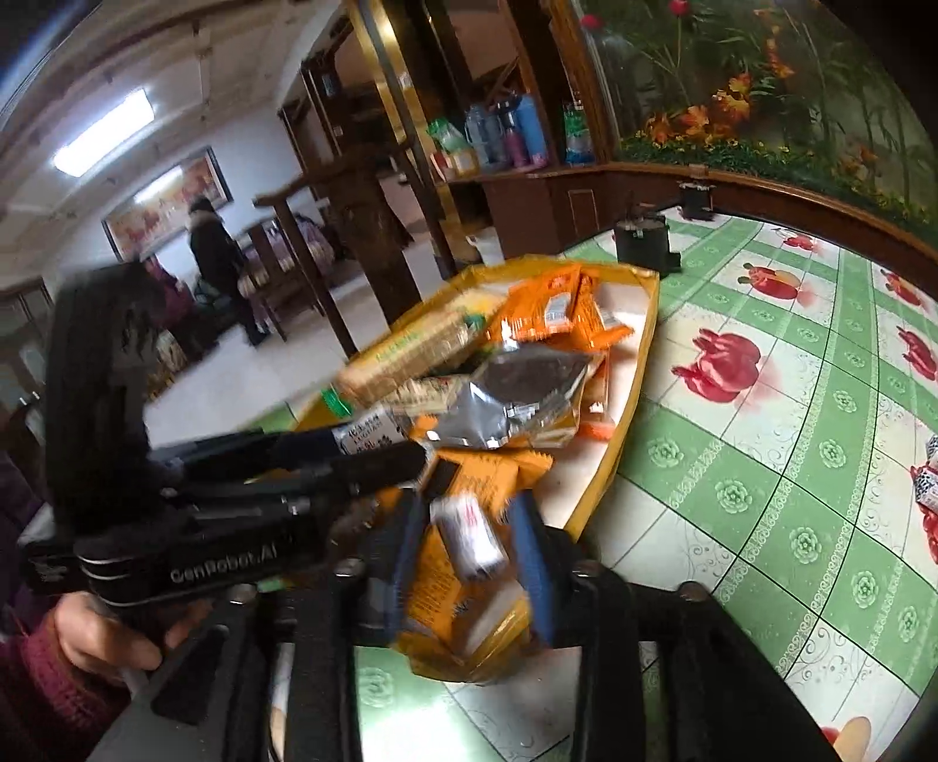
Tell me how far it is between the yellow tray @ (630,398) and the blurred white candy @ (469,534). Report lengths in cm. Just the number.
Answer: 9.4
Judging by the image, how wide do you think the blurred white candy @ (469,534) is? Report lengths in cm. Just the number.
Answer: 1.9
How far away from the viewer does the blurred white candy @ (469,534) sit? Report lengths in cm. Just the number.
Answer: 12.8
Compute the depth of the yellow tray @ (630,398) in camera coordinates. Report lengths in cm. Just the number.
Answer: 15.3
